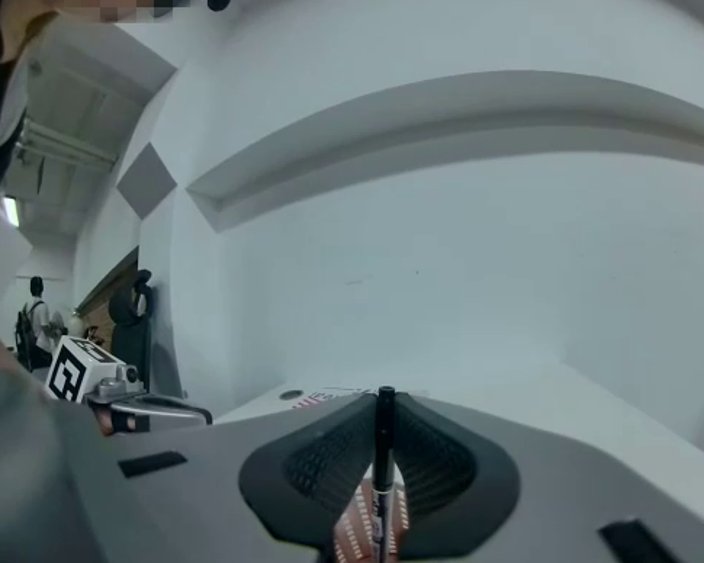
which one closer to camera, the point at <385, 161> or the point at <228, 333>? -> The point at <385, 161> is closer.
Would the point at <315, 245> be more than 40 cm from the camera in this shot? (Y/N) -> Y.
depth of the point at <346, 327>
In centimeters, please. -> Approximately 61.3 cm.
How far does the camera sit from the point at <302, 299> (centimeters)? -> 67.4 cm.
